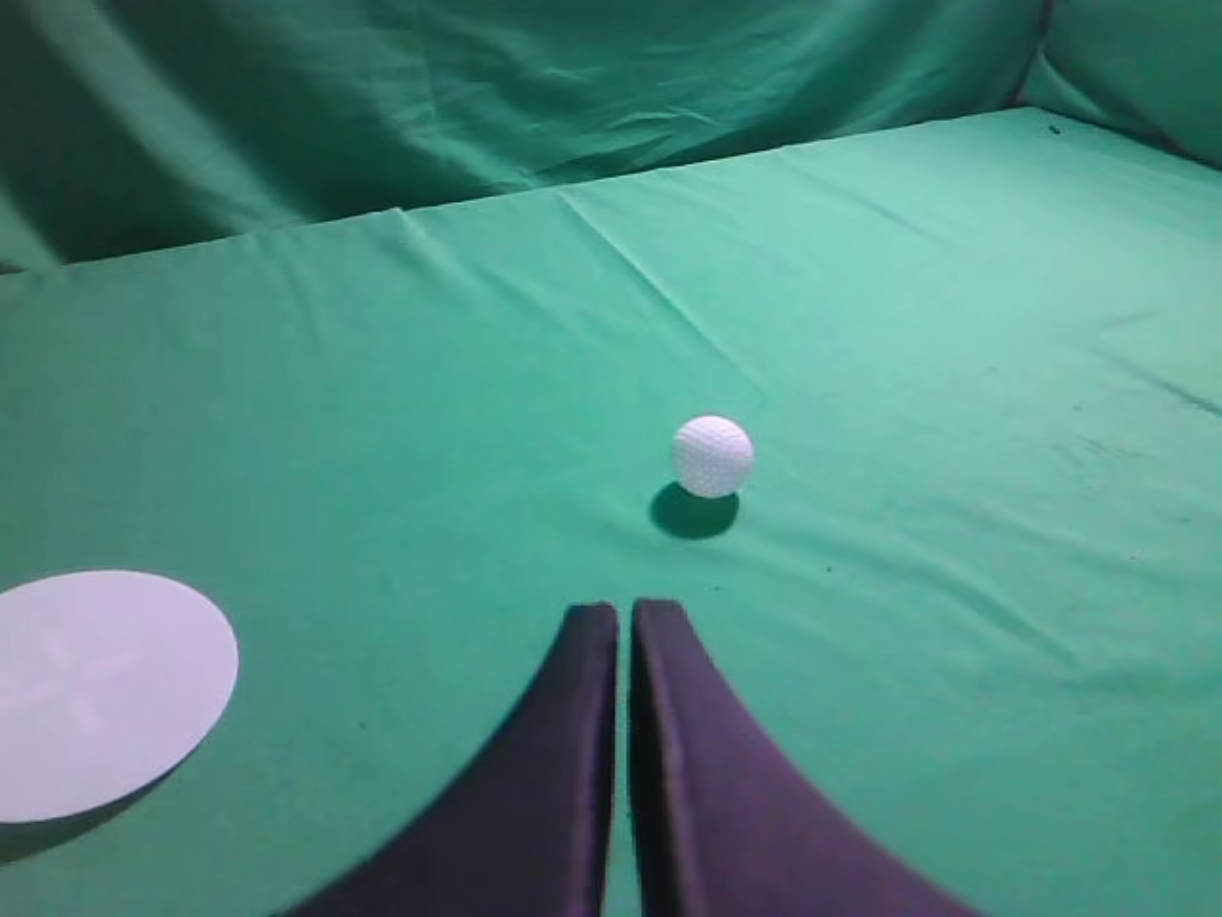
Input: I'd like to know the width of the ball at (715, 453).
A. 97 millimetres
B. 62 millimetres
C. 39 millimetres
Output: C
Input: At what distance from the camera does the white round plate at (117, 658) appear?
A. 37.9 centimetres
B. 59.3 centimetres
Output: A
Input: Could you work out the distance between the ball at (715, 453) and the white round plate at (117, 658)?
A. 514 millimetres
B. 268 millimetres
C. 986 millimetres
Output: B
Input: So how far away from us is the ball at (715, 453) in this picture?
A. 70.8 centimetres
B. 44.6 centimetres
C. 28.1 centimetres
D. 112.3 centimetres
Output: B
